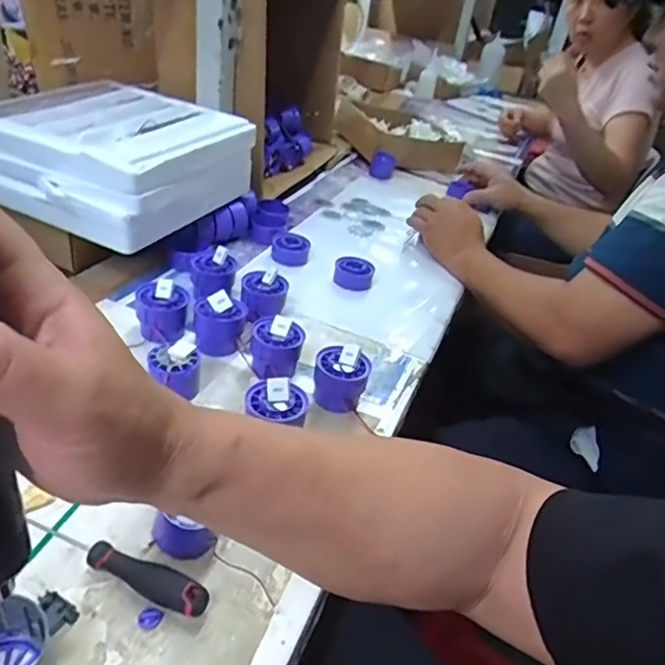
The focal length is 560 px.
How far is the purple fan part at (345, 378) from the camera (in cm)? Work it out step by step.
Edges: (342, 345), (342, 413)
Actual span ≈ 6.8 cm
Span in pixels = 413 − 345 = 68 px
Depth = focal length × actual span / span in pixels = 560 × 6.8 / 68 = 56.0 cm
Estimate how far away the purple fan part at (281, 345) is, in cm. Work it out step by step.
Edges: (277, 315), (277, 377)
Actual span ≈ 6.6 cm
Span in pixels = 377 − 315 = 62 px
Depth = focal length × actual span / span in pixels = 560 × 6.6 / 62 = 59.6 cm
